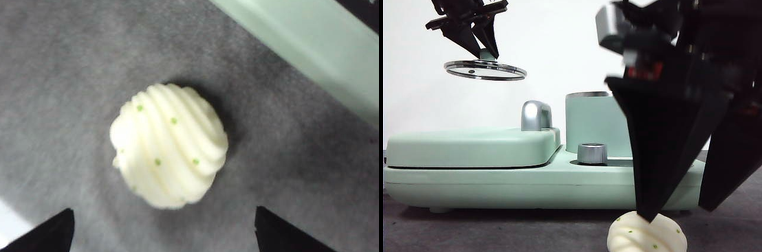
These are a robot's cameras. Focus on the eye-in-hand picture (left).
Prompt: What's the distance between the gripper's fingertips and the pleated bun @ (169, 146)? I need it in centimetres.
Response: 3.0cm

